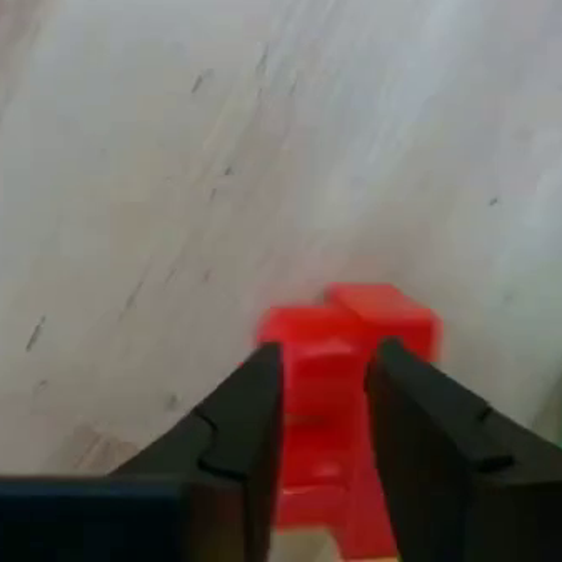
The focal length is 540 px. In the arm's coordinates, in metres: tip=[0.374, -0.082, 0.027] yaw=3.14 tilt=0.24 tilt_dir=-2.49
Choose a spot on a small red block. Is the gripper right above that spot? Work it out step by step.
Small red block: at (341, 342)
Going straight down, the gripper lands at: (319, 354)
Error right in the image ≈ 0.005 m
Error up in the image ≈ 0.002 m
Image right, in the arm's axes = (cos(yaw), sin(yaw)) = (cos(3.14), sin(3.14)) = (-1.000, 0.002)
Image up, in the arm's axes = (-sin(yaw), cos(yaw)) = (-0.002, -1.000)
Move = error right * image right + error up * image up = 0.005 * (-1.000, 0.002) + 0.002 * (-0.002, -1.000) = (-0.005, -0.002) m
Goal = tip + move = (0.374, -0.082) + (-0.005, -0.002) = (0.369, -0.084) m
Length of the move = sqrt((-0.005)^2 + (-0.002)^2) = 0.005 m
Lined up (within 0.02 m)? 0.005 < 0.02, so yes
